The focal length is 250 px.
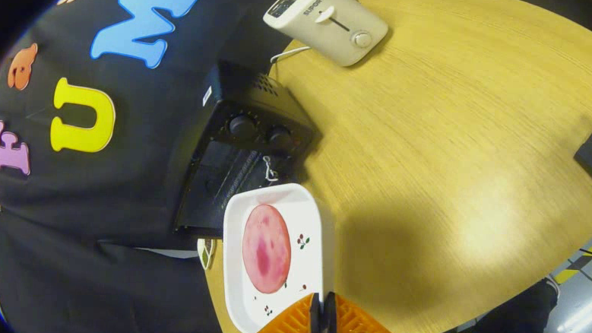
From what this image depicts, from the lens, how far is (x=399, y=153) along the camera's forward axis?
0.974ft

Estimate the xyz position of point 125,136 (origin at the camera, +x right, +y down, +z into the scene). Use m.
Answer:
(-0.636, -0.154, 0.766)

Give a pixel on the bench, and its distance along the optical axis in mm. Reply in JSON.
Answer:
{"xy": [461, 146], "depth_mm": 226}

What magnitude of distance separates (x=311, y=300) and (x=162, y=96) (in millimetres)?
846

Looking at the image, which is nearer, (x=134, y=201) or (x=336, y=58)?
(x=336, y=58)

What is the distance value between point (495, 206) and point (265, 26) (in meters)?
0.78

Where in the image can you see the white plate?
[271,252]

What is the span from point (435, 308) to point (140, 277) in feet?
3.47

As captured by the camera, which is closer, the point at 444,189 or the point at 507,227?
the point at 507,227

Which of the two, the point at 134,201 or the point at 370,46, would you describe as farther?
the point at 134,201

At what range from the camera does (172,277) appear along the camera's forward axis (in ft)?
2.81

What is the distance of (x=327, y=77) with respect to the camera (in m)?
0.49

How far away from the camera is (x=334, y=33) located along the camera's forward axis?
32.3cm

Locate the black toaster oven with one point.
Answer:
(240, 154)

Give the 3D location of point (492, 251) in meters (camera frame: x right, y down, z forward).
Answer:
(0.182, 0.085, 0.167)

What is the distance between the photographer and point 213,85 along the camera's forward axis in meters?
0.37

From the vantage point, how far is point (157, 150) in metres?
0.86

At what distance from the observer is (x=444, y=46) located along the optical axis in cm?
27.3

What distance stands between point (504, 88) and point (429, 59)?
0.13 meters

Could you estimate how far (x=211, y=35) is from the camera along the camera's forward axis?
637 millimetres
